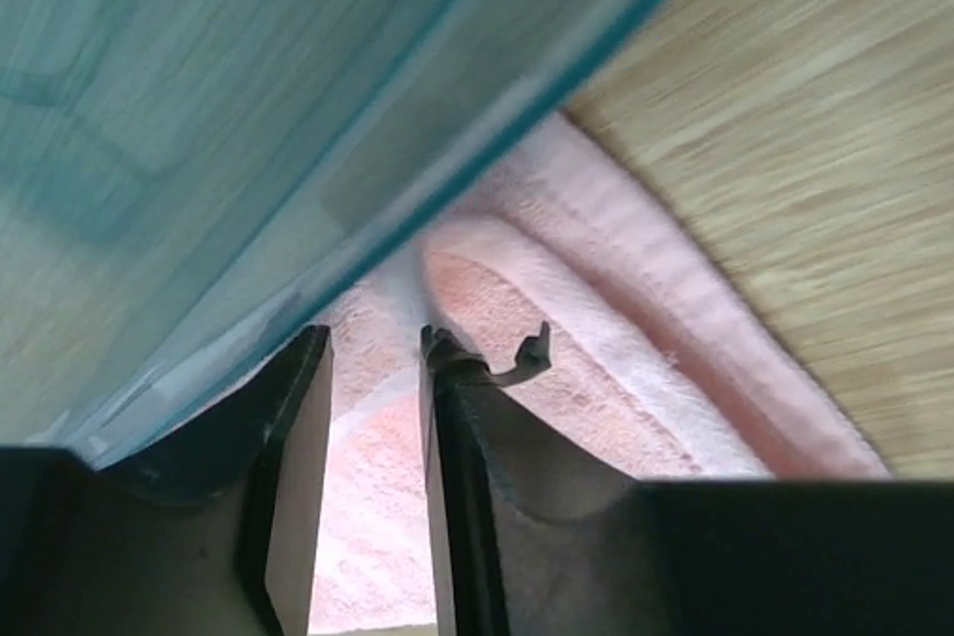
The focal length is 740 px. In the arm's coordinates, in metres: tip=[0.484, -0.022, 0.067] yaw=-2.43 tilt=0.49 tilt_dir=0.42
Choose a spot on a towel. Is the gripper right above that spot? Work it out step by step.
Towel: at (667, 382)
Spot straight below the gripper: (461, 205)
Error right in the image ~ 0.059 m
Error up in the image ~ -0.037 m
Image right, in the arm's axes = (cos(yaw), sin(yaw)) = (cos(-2.43), sin(-2.43)) = (-0.757, -0.653)
Image up, in the arm's axes = (-sin(yaw), cos(yaw)) = (0.653, -0.757)
Move = error right * image right + error up * image up = 0.059 * (-0.757, -0.653) + (-0.037) * (0.653, -0.757) = (-0.069, -0.011) m
New position = tip + move = (0.484, -0.022) + (-0.069, -0.011) = (0.415, -0.033) m
Distance to move = sqrt((-0.069)**2 + (-0.011)**2) = 0.070 m
Lined up (within 0.02 m)? 0.070 >= 0.02, so no
